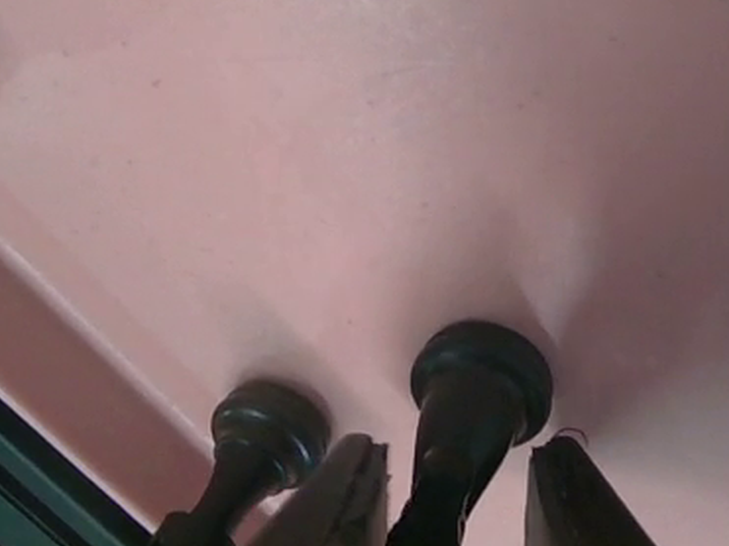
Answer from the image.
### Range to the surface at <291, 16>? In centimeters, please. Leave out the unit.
8.0

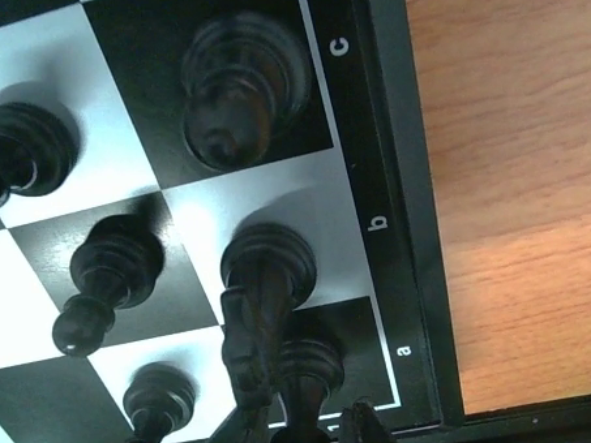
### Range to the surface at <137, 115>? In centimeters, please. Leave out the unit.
8.6

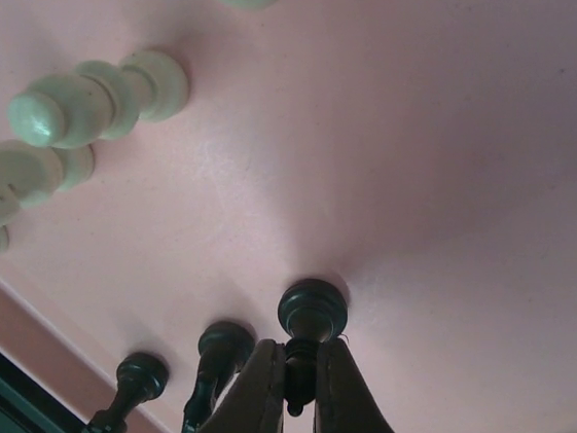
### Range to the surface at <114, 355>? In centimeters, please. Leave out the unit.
14.1

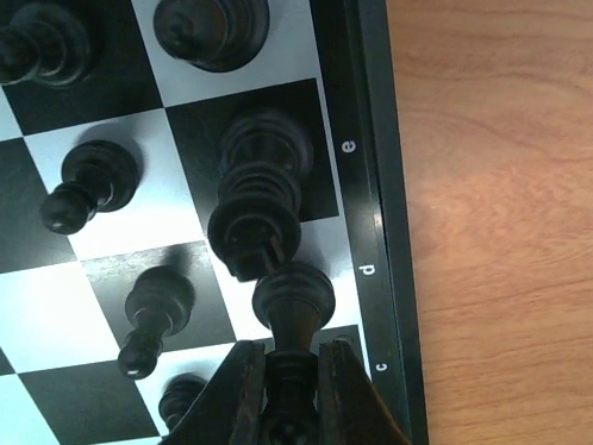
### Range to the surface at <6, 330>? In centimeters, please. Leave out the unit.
12.1

